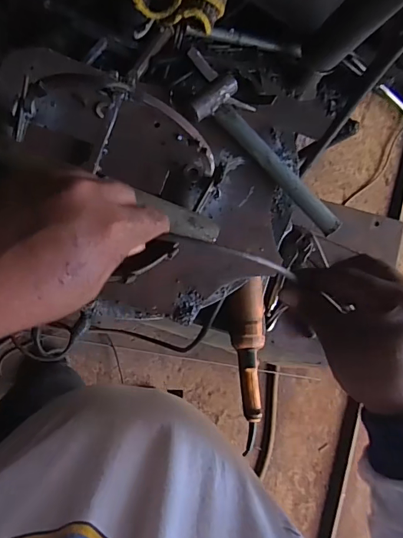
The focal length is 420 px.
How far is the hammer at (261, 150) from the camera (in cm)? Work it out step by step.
Edge pixels: (213, 81), (327, 236)
True span across the line of sight ~ 24.6 cm
Apparent span = sqrt((327 - 213)**2 + (236 - 81)**2) = 192 px
Depth = focal length * true span / apparent span = 420 * 24.6 / 192 = 53.8 cm
